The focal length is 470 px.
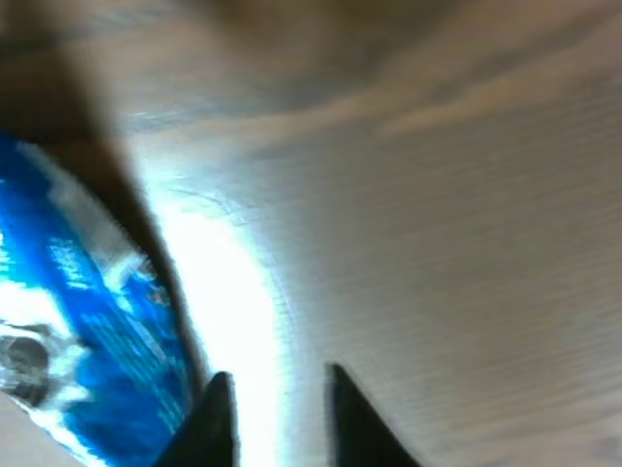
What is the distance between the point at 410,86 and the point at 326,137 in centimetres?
3.0

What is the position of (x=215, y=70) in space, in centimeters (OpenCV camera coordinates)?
(-2.8, -4.8, 13.8)

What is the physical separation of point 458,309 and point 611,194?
69 millimetres

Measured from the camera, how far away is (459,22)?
144mm

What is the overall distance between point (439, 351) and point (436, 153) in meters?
0.088

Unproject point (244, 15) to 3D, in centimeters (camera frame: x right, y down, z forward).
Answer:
(-1.9, -6.2, 13.2)

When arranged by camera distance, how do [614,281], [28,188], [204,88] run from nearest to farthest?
1. [28,188]
2. [204,88]
3. [614,281]

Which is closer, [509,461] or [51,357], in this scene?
[51,357]

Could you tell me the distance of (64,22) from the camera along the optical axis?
12.4 centimetres

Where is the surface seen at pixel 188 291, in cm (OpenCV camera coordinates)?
(-4.6, 2.1, 17.1)

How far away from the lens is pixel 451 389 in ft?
0.713

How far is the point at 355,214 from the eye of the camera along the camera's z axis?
168 mm

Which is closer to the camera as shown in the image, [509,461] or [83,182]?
[83,182]

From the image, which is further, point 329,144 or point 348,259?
point 348,259

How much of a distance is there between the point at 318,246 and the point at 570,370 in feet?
0.453

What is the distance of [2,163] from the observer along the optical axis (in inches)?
4.57

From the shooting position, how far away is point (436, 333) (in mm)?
201

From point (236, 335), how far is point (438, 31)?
12.7cm

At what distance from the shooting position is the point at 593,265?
0.197m

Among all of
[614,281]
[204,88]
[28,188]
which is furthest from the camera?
[614,281]

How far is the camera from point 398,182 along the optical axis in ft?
0.543

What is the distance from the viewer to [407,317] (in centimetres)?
19.4
